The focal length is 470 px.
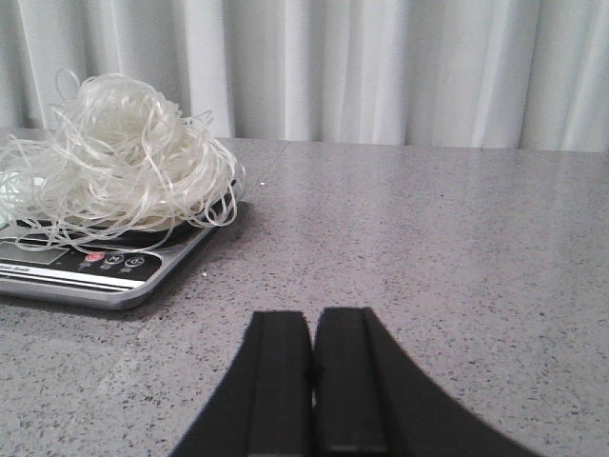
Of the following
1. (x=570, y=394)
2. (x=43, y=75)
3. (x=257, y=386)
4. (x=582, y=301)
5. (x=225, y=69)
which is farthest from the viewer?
(x=43, y=75)

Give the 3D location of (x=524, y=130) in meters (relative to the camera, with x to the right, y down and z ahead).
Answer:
(0.328, -0.127, 0.694)

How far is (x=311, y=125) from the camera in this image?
2.379 ft

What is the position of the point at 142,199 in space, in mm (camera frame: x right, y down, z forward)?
(-111, -13, 327)

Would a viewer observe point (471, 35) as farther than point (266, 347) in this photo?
Yes

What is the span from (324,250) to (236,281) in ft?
0.269

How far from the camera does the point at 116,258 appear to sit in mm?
318

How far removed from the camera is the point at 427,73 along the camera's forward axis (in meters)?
0.679

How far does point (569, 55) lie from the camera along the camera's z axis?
0.643 m

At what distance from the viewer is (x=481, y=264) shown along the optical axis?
364 mm

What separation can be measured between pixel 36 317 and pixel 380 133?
21.09 inches

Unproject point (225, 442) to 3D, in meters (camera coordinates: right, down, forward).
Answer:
(-0.011, 0.031, 0.066)

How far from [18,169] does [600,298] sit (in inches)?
16.78

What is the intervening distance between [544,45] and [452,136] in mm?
167

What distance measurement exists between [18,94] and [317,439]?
902 mm

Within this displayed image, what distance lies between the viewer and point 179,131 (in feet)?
1.187

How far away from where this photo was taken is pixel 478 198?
1.628 ft

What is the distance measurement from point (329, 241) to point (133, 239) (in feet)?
0.516

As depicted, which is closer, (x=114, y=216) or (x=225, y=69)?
(x=114, y=216)

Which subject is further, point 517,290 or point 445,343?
point 517,290

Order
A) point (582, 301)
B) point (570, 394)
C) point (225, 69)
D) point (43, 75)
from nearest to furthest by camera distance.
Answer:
1. point (570, 394)
2. point (582, 301)
3. point (225, 69)
4. point (43, 75)

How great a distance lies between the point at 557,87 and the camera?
2.173 ft

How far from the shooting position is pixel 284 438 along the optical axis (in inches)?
2.68
